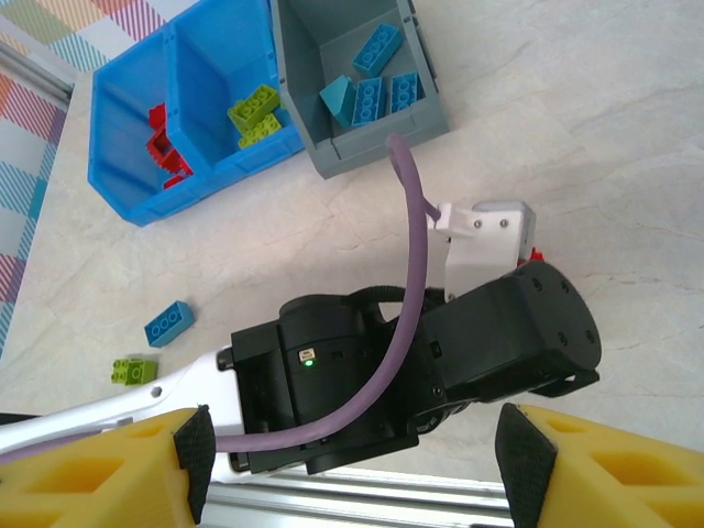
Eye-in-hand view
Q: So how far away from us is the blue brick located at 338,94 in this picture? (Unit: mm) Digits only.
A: 532
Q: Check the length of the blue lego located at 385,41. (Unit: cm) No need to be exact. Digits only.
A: 7
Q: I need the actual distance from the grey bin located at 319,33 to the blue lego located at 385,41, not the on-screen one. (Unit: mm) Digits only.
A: 114
